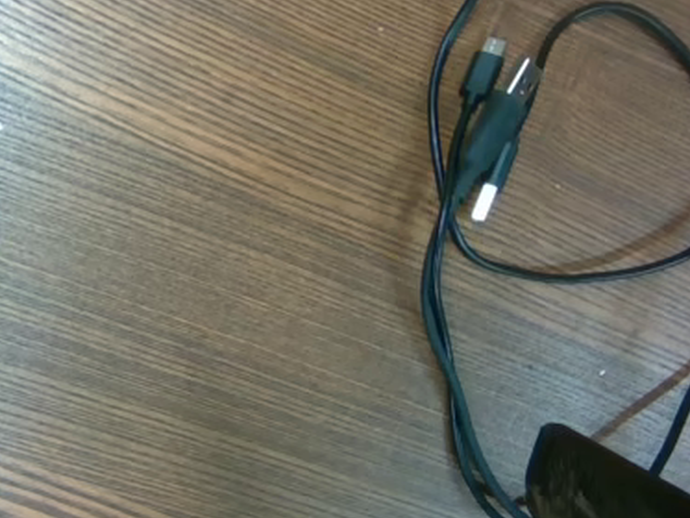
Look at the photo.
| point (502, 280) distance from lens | 9.3 inches. |
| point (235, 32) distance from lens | 7.9 inches. |
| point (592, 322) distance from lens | 9.7 inches. |
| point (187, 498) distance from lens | 8.4 inches. |
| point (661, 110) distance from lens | 9.7 inches. |
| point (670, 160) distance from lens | 9.8 inches. |
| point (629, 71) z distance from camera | 9.5 inches. |
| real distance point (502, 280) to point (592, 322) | 1.6 inches. |
